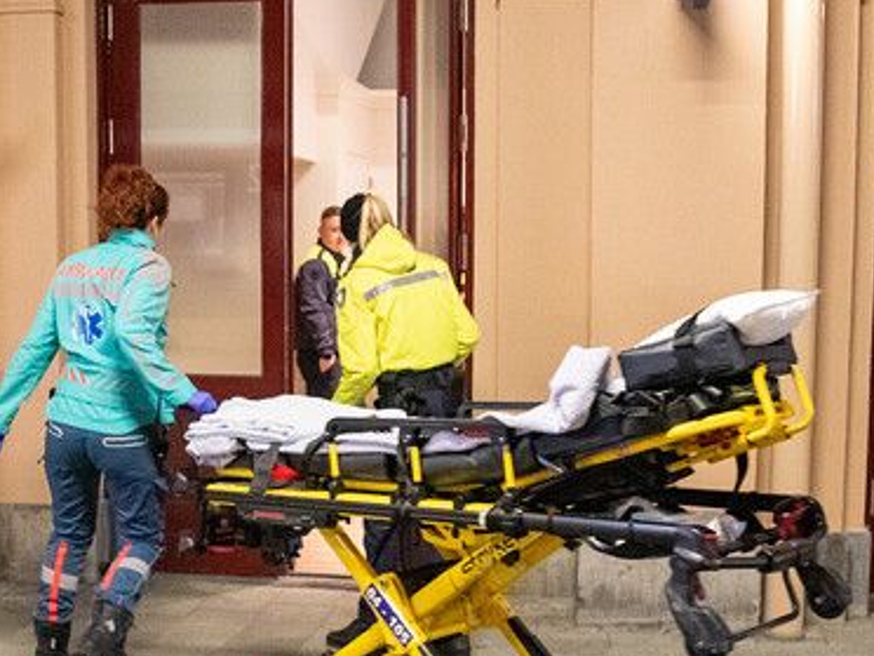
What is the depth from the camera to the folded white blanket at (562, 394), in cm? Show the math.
Opposite edges: (509, 427), (609, 347)
Real size across the line of sight ≈ 31.9 cm
Apparent size = √((609 - 509)² + (427 - 347)²) = 128 px
Focal length ≈ 1180 px
Distance from the camera = focal length × real size / apparent size = 1180 × 31.9 / 128 = 294.1 cm
